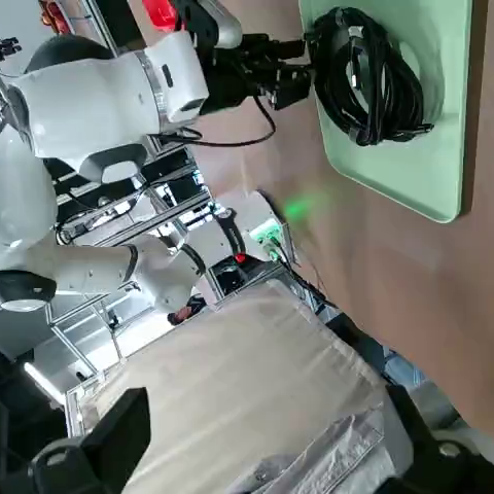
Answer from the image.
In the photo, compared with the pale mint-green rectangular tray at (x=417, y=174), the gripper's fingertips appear lower.
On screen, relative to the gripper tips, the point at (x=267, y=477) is lower.
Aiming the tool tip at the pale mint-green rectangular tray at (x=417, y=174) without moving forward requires 17.0 cm to the right and 10.8 cm up.
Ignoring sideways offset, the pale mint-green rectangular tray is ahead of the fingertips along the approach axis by 37.4 cm.
